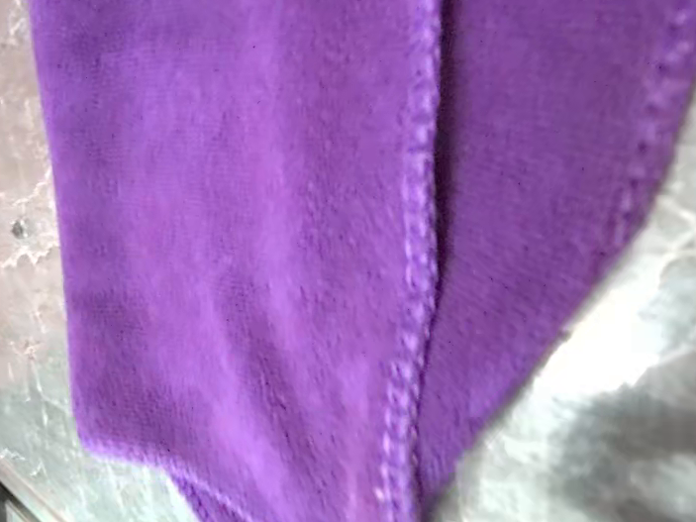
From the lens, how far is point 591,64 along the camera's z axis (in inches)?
3.61

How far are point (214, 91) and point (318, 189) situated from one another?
3.2cm

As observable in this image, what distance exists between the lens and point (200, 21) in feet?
0.44

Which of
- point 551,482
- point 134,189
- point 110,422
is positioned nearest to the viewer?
point 551,482

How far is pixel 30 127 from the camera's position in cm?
22.5

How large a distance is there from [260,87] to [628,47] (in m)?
0.07

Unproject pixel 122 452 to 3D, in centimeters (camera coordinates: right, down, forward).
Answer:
(-6.2, 4.9, 18.5)

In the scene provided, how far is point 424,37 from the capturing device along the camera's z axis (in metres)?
0.10

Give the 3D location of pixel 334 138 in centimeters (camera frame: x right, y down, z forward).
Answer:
(-0.2, -2.0, 11.7)

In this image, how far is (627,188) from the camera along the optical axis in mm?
92

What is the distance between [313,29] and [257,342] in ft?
0.20

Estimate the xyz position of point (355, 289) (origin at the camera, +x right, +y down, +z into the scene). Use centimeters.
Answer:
(0.2, 0.5, 12.3)

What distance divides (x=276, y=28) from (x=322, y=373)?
6.2cm

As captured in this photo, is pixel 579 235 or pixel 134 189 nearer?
pixel 579 235

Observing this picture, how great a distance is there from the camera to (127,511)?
229 millimetres

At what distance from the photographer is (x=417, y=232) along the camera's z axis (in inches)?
4.38

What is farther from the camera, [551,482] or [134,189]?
[134,189]

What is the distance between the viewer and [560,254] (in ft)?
0.33

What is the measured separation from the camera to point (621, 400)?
102 millimetres

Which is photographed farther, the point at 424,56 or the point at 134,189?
the point at 134,189

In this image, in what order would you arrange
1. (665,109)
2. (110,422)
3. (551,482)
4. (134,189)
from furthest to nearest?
(110,422) → (134,189) → (551,482) → (665,109)

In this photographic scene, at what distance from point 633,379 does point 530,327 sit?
0.02 metres

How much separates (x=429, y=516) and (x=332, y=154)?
70 mm
